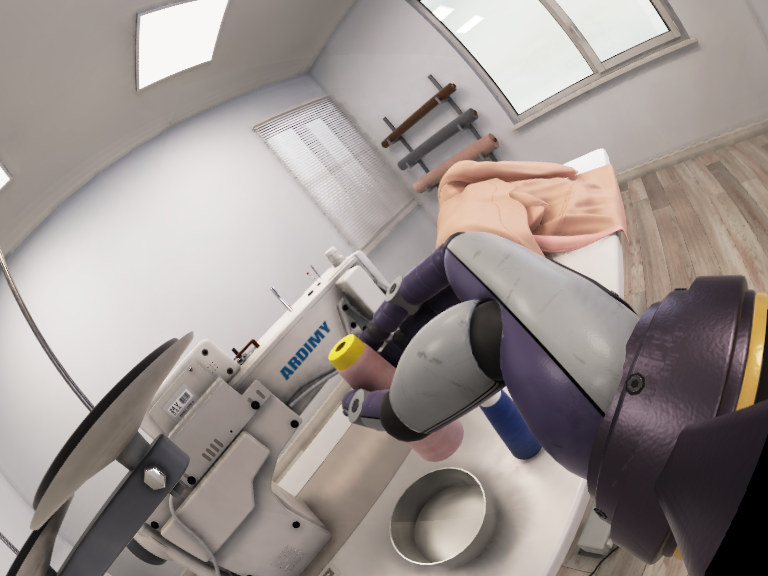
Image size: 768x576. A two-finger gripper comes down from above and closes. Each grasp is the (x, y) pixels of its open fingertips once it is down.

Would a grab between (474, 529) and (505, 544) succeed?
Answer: Yes

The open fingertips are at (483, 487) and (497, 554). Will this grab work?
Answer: No

